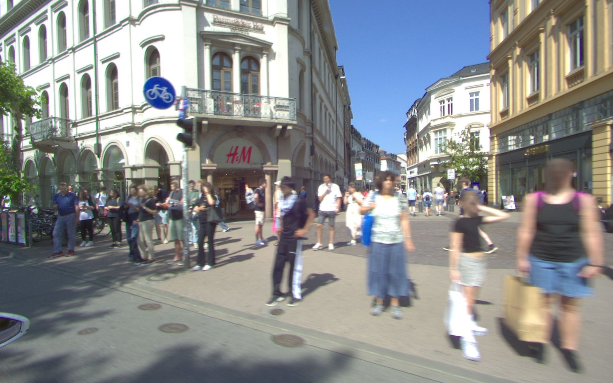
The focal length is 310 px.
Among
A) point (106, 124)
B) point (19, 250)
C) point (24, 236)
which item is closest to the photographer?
point (19, 250)

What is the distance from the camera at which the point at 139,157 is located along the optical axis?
48.2ft

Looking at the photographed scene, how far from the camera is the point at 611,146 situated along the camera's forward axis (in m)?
12.3

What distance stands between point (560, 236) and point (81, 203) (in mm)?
11012

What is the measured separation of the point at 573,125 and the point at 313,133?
41.8 ft

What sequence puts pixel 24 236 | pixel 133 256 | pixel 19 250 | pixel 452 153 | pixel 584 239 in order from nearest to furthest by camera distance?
pixel 584 239
pixel 133 256
pixel 19 250
pixel 24 236
pixel 452 153

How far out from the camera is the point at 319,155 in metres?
22.1

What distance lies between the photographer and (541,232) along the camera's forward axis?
2.79 m

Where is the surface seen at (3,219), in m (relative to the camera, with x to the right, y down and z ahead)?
(-9.84, 0.70, 10.15)

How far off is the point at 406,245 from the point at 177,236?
5084mm

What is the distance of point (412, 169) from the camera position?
172ft

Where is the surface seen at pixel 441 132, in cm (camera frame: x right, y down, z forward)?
(1598, -745, 3727)

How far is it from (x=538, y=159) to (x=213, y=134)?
56.6 feet

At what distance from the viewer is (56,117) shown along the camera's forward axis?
53.9 ft

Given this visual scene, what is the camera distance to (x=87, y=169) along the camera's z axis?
57.7ft

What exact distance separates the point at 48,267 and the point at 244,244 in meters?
4.41

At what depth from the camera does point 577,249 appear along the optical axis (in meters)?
2.60

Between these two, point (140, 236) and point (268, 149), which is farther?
point (268, 149)

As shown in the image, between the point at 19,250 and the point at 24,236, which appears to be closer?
the point at 19,250

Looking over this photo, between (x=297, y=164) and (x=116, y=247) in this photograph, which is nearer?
(x=116, y=247)

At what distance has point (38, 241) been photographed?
31.9ft

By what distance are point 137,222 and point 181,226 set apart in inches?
40.4

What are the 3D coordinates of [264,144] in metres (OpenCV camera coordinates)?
(-1.96, -2.36, 14.47)
